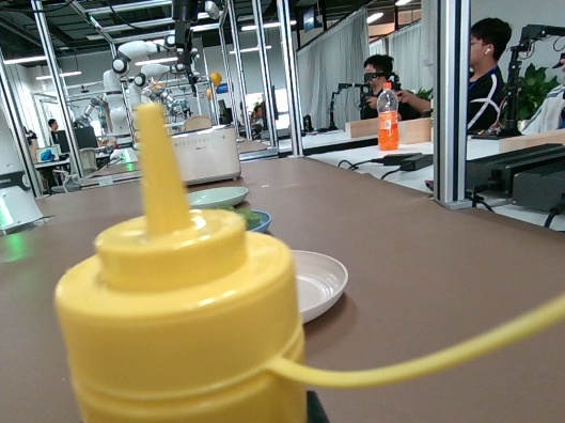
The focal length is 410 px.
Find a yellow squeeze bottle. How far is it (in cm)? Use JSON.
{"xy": [177, 317], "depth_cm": 7.9}
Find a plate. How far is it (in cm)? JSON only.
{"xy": [322, 275], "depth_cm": 47.7}
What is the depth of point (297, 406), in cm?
10.0
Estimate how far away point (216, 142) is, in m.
1.394
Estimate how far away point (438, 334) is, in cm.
34.9
